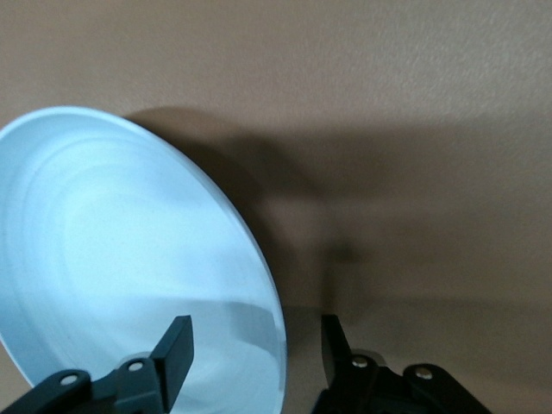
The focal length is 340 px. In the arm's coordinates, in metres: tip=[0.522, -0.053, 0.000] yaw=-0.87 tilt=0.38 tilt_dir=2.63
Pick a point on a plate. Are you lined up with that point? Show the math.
Plate: at (122, 239)
Spot straight below the gripper: (257, 327)
Error right in the image ~ -0.081 m
Error up in the image ~ 0.037 m
Image right, in the arm's axes = (cos(yaw), sin(yaw)) = (cos(-0.87), sin(-0.87)) = (0.645, -0.764)
Image up, in the arm's axes = (-sin(yaw), cos(yaw)) = (0.764, 0.645)
Move = error right * image right + error up * image up = -0.081 * (0.645, -0.764) + 0.037 * (0.764, 0.645) = (-0.024, 0.086) m
Goal = tip + move = (0.522, -0.053) + (-0.024, 0.086) = (0.498, 0.033) m
Distance to move = sqrt((-0.024)**2 + 0.086**2) = 0.089 m
Lined up (within 0.02 m)? 0.089 >= 0.02, so no
